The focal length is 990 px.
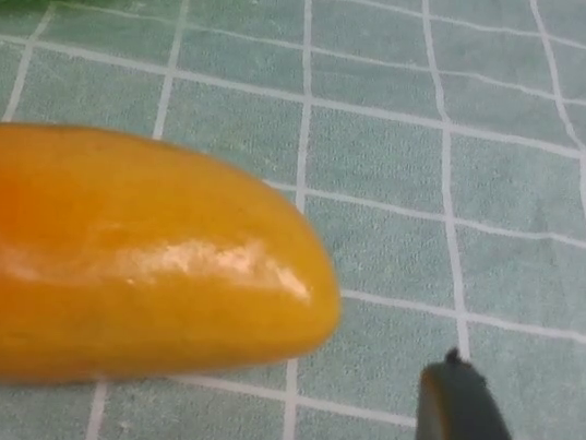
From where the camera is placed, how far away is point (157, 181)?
221mm

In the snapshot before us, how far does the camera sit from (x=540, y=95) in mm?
375

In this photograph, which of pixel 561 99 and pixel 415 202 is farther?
pixel 561 99

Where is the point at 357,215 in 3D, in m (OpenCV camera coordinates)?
(0.020, -0.001, 0.307)

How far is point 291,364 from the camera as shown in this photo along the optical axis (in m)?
0.262

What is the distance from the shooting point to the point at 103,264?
0.206 m

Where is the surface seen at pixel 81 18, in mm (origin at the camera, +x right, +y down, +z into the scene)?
(-75, -72, 345)

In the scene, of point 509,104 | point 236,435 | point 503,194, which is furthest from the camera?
point 509,104

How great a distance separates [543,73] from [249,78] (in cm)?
11.7

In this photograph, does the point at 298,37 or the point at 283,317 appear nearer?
the point at 283,317

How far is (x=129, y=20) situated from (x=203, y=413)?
16.5 cm

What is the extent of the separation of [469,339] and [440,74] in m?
0.123

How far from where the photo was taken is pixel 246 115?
329 millimetres

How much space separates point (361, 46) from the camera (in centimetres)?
37.2

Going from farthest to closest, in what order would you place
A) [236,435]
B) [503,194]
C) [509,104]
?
[509,104], [503,194], [236,435]

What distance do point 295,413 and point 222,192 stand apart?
6.2 cm

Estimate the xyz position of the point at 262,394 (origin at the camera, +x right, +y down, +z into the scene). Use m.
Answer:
(-0.008, 0.044, 0.253)

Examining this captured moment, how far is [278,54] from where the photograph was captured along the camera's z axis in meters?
0.357

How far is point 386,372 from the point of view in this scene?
268 mm

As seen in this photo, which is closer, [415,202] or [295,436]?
[295,436]

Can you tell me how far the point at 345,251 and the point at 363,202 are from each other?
2.3 centimetres

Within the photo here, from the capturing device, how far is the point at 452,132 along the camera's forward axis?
0.347m

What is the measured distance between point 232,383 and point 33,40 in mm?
148
